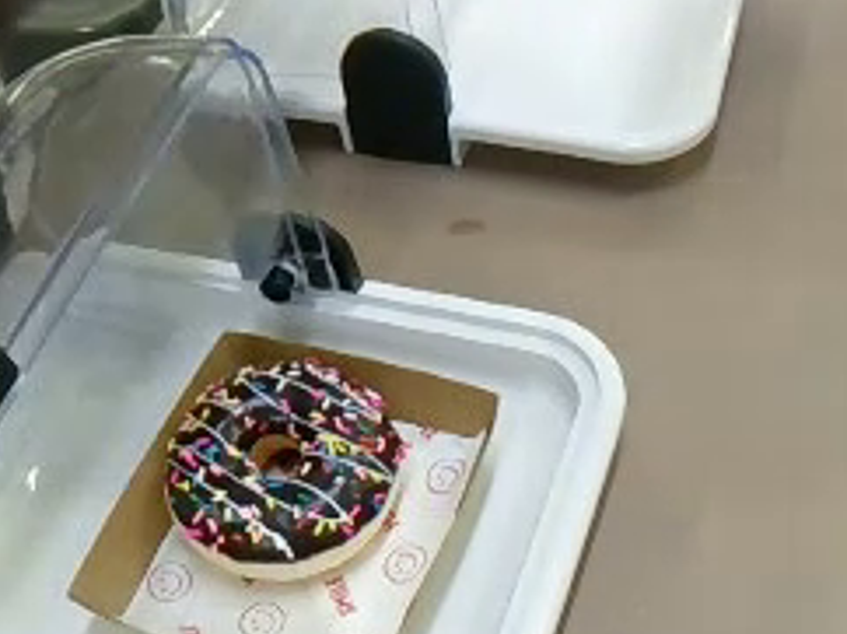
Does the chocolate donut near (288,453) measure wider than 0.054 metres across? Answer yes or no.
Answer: yes
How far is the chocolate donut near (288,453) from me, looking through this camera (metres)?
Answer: 0.496
